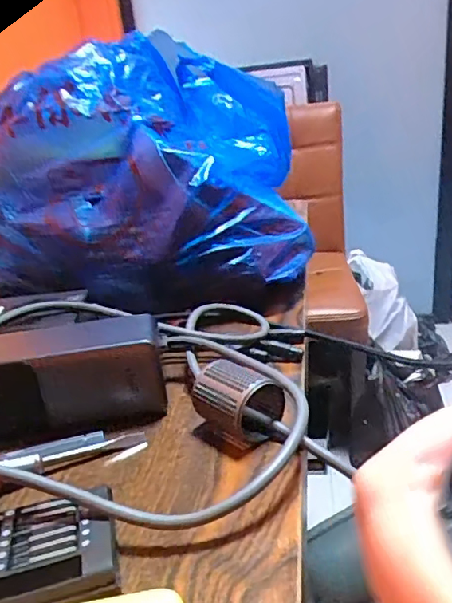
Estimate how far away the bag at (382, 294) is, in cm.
171.1
